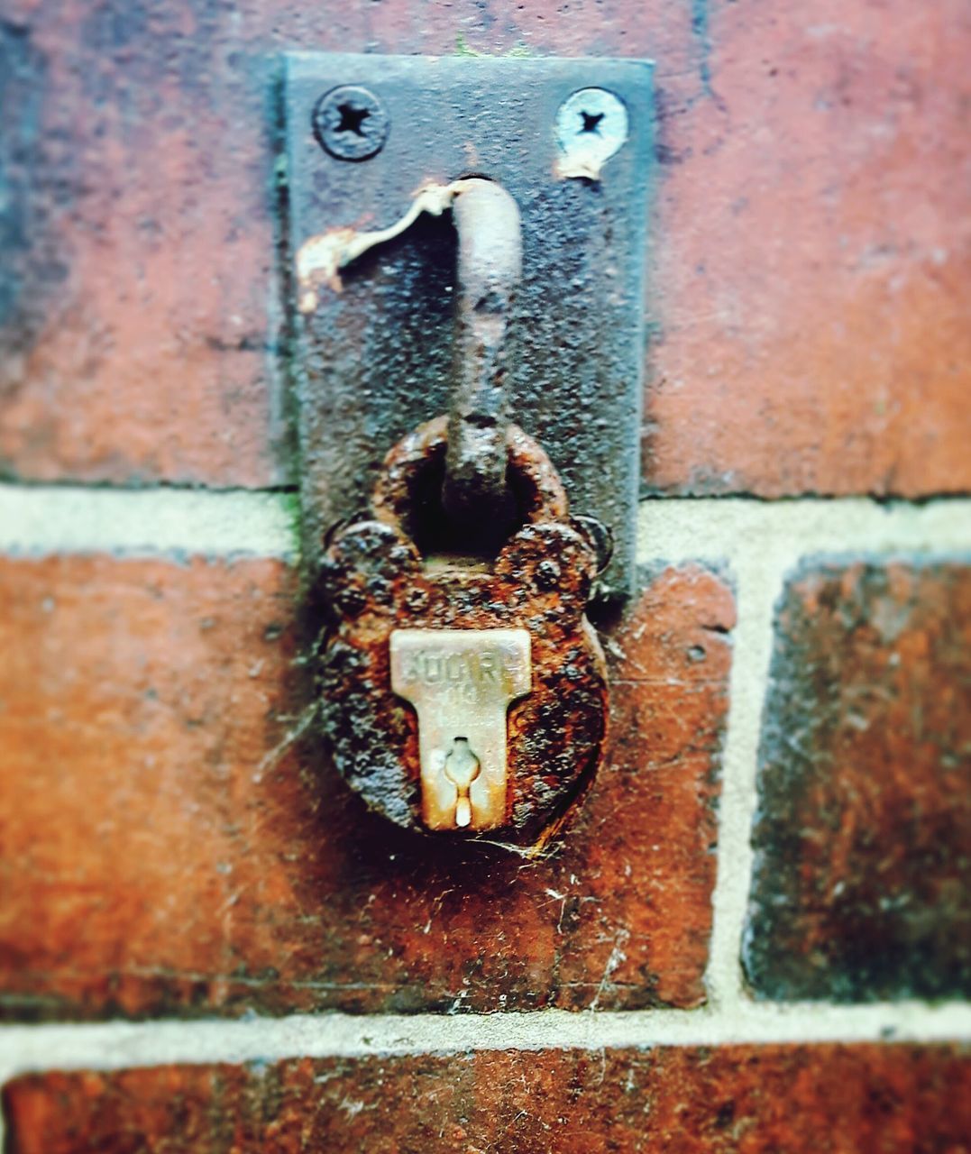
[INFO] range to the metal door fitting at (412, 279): 18 cm
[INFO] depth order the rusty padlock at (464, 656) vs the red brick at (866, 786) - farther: the red brick
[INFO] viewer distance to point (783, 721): 20 cm
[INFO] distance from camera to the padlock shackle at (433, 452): 18 cm
